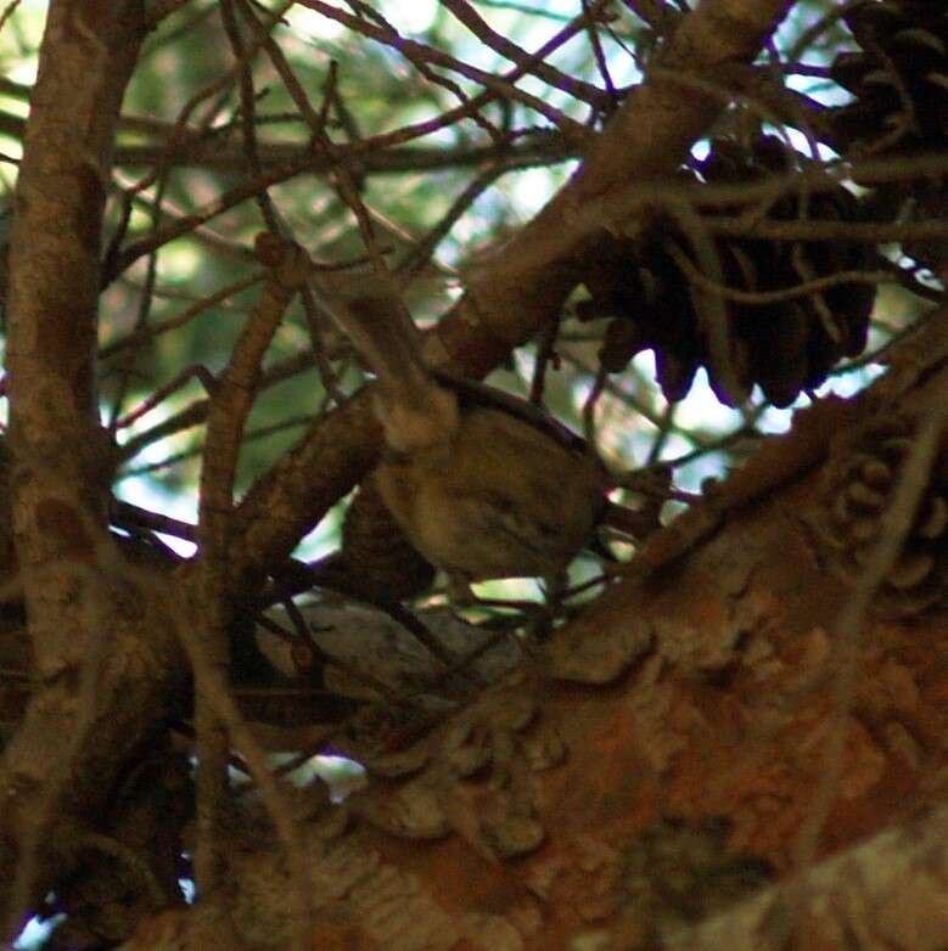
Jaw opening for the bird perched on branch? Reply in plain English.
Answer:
In reality, the bird perched on branch is 4.9 centimetres wide.
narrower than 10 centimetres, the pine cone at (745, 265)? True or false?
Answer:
true
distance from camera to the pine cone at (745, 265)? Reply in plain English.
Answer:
Along the camera's viewing axis, the pine cone at (745, 265) is 77.5 centimetres out.
